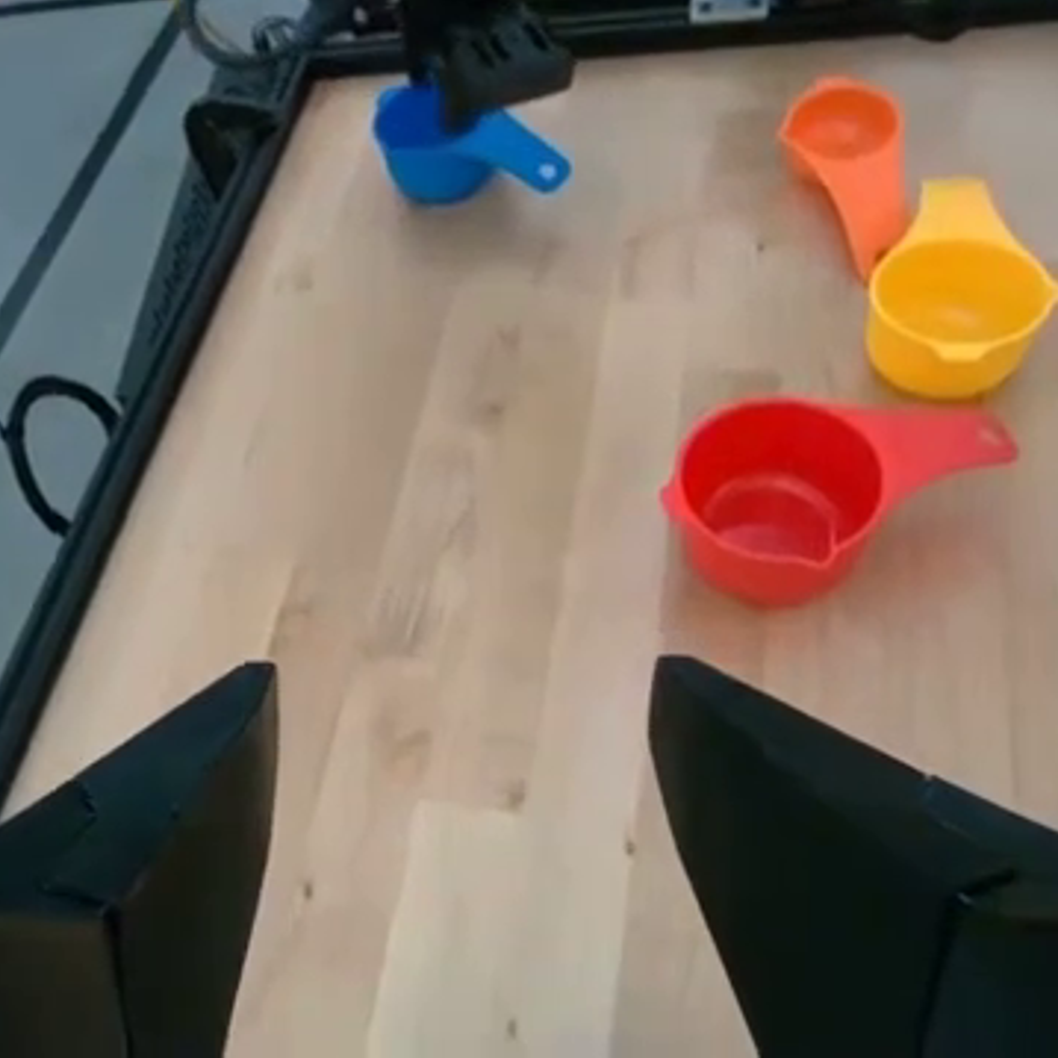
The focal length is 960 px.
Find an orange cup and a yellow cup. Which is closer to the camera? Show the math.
Orange cup: pixel (841, 131), depth: about 54.4 cm
Yellow cup: pixel (965, 293), depth: about 46.1 cm
Comparison: 46.1 < 54.4
Closer to the camera: yellow cup
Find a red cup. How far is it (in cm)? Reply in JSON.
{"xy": [803, 467], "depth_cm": 44.2}
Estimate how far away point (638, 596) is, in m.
0.452
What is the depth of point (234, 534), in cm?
53.0
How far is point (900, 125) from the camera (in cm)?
51.9
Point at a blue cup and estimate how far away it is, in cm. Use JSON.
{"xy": [440, 163], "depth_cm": 60.0}
